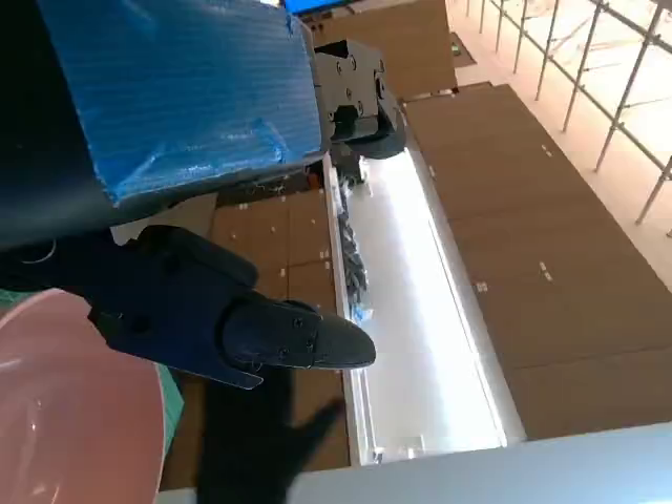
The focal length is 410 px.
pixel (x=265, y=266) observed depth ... 2.4 m.
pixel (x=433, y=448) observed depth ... 1.9 m.
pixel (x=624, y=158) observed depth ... 2.9 m.
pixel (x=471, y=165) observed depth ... 2.8 m.
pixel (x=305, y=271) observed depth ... 2.4 m.
